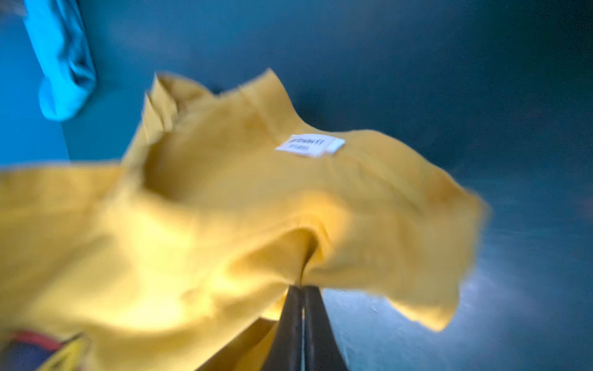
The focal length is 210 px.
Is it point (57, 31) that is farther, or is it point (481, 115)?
point (57, 31)

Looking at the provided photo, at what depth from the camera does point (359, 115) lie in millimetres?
144

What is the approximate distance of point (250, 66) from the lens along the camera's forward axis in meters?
0.18

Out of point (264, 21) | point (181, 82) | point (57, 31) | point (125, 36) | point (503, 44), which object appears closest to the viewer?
point (503, 44)

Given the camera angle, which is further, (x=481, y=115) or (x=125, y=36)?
(x=125, y=36)

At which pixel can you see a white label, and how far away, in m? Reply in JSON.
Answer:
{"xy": [309, 145], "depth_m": 0.141}

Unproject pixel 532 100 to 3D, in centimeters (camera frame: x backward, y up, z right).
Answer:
(-10.3, 3.4, 11.7)

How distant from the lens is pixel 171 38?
0.23 meters

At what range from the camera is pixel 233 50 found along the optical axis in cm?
18.8

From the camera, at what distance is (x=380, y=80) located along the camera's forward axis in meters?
0.13

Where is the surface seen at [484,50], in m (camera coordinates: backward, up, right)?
(-0.108, 0.061, 0.098)

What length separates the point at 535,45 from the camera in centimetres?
9.9

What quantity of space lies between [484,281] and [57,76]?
1.880 ft

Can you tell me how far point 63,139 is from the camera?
18.91 inches

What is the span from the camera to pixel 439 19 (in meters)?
0.12

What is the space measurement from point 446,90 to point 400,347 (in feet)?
0.56

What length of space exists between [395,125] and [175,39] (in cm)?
23.9
